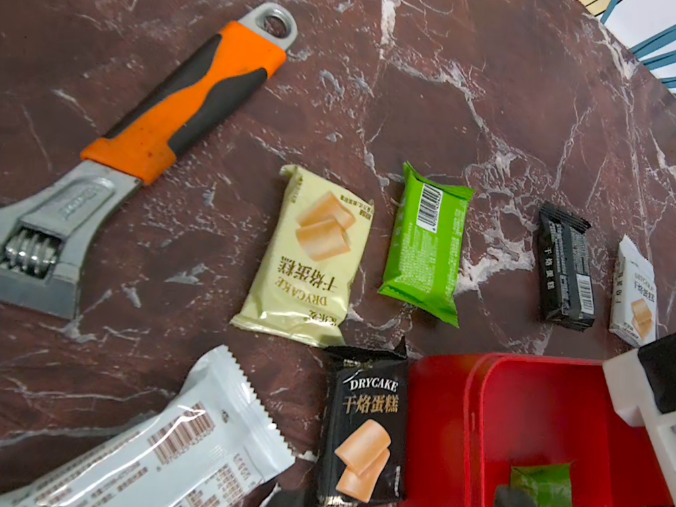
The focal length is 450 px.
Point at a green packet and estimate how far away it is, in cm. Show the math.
Pixel: (422, 270)
Opposite edges: (418, 307), (443, 185)
Size in pixels = √((443 - 418)² + (307 - 185)²) = 125 px
True size ≈ 7.0 cm
Distance = focal length × true size / size in pixels = 450 × 7.0 / 125 = 25.2 cm
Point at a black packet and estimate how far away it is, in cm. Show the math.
Pixel: (567, 303)
Opposite edges: (561, 209), (567, 328)
Size in pixels = √((567 - 561)² + (328 - 209)²) = 119 px
True size ≈ 8.2 cm
Distance = focal length × true size / size in pixels = 450 × 8.2 / 119 = 31.0 cm
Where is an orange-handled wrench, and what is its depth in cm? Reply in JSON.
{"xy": [241, 55], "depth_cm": 21.0}
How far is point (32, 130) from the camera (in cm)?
17.1
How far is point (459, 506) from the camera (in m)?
0.20
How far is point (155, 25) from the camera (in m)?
0.20
